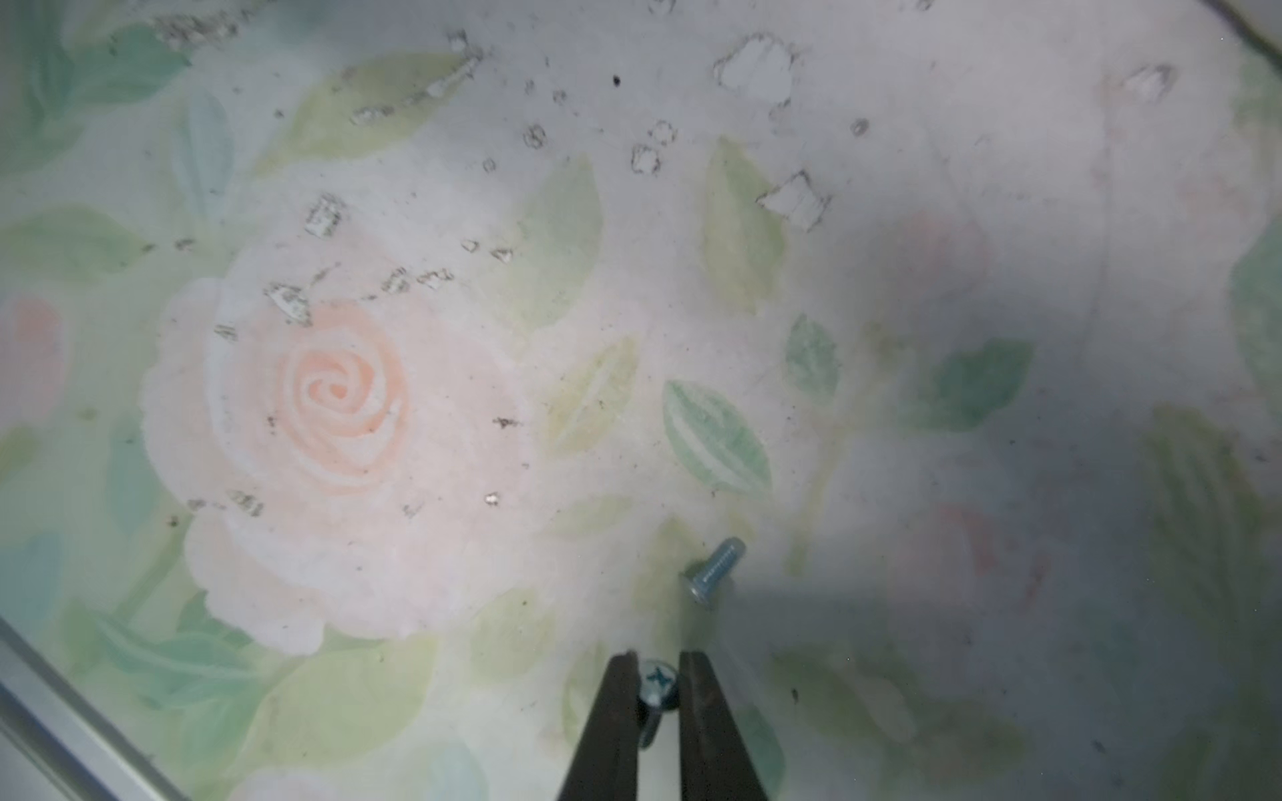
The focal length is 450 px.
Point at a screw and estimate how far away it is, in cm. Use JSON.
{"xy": [732, 549], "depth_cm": 11.9}
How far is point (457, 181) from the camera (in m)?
0.126
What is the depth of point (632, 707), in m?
0.076
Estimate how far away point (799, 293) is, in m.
0.120
